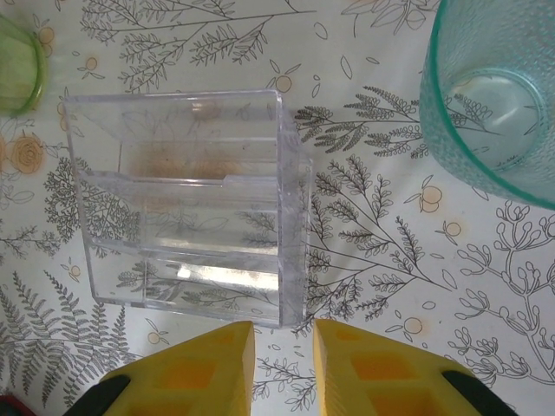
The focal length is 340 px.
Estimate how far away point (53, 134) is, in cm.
23.2
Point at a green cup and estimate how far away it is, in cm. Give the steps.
Location: (17, 61)
Edges: (23, 29), (23, 113)
Size in the image = 113 − 29 = 84 px
Actual size ≈ 5.3 cm
Distance from the camera = focal length × actual size ÷ size in the image = 340 × 5.3 ÷ 84 = 21.5 cm
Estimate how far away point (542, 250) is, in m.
0.161
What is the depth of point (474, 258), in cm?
16.9
